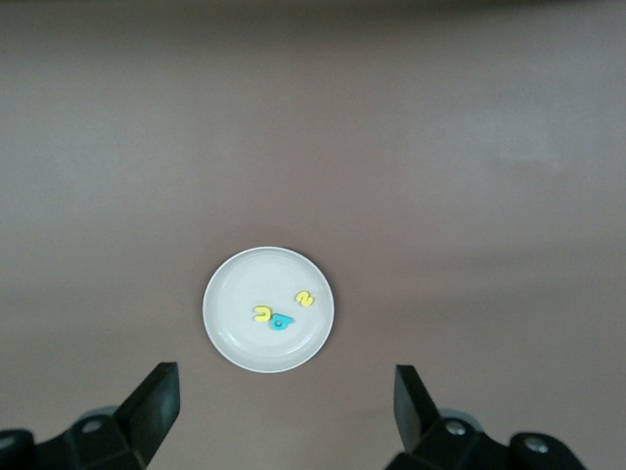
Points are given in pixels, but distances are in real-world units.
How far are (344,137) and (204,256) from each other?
0.281 metres

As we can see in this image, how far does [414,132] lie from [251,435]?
553 millimetres

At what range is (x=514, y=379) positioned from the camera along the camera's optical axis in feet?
2.071

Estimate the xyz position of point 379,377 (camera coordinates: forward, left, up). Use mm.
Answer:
(620, -104, -231)

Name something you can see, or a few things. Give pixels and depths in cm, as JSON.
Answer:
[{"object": "beige plate", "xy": [255, 275], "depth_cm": 58.8}]

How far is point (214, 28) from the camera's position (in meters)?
0.547

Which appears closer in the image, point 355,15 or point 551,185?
point 355,15

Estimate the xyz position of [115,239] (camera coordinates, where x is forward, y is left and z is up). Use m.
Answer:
(0.575, 0.305, -0.004)

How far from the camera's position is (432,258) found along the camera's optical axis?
0.601 m

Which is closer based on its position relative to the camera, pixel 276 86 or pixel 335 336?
pixel 276 86

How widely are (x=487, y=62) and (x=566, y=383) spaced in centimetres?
54.4

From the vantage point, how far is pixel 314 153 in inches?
22.59

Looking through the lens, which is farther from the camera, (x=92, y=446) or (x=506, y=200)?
(x=506, y=200)

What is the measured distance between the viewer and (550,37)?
1.872 ft

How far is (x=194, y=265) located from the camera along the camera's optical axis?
0.586 metres

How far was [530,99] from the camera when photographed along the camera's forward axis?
580mm

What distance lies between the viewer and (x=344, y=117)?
22.44 inches

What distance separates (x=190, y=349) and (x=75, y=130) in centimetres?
37.3
